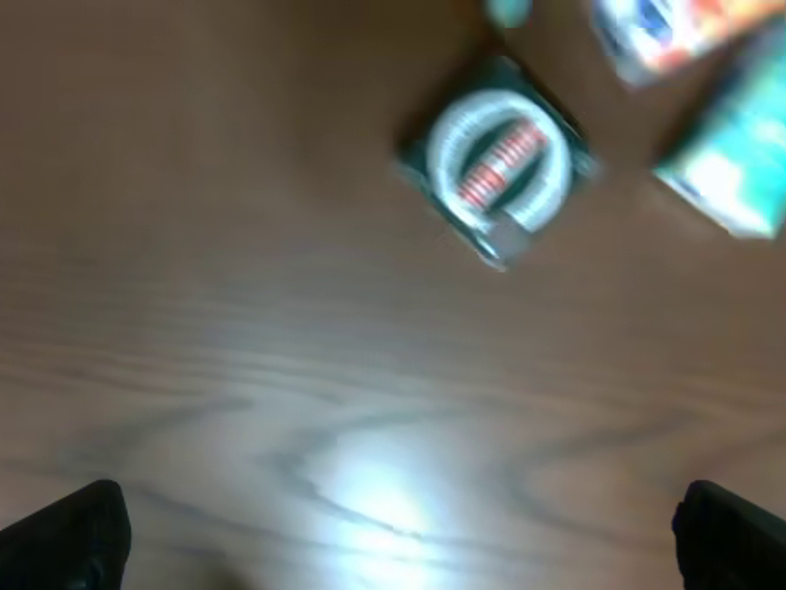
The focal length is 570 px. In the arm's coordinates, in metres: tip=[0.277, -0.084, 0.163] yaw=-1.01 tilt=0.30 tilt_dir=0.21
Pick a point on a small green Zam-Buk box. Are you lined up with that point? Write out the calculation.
Small green Zam-Buk box: pixel (495, 159)
Spot straight below the gripper: (355, 324)
Gap right in the image ≈ 0.056 m
Gap up in the image ≈ 0.075 m
Image right, in the arm's axes = (cos(yaw), sin(yaw)) = (cos(-1.01), sin(-1.01)) = (0.532, -0.847)
Image up, in the arm's axes = (-sin(yaw), cos(yaw)) = (0.847, 0.532)
Move = gap right × image right + gap up × image up = 0.056 × (0.532, -0.847) + 0.075 × (0.847, 0.532) = (0.093, -0.008) m
Target = tip + move = (0.277, -0.084) + (0.093, -0.008) = (0.370, -0.092) m
Length of the move = √(0.093² + (-0.008)²) = 0.093 m
Lined up (within 0.02 m)? 0.093 ≥ 0.02, so no
